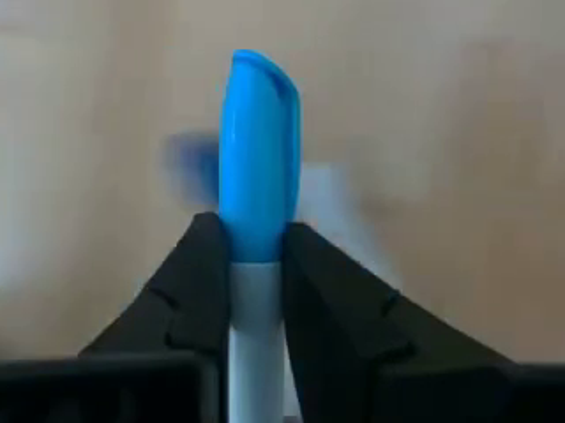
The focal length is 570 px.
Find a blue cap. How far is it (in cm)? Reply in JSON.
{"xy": [262, 97], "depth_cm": 9.7}
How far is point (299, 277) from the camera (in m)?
0.08
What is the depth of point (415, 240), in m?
0.16
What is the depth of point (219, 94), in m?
0.18
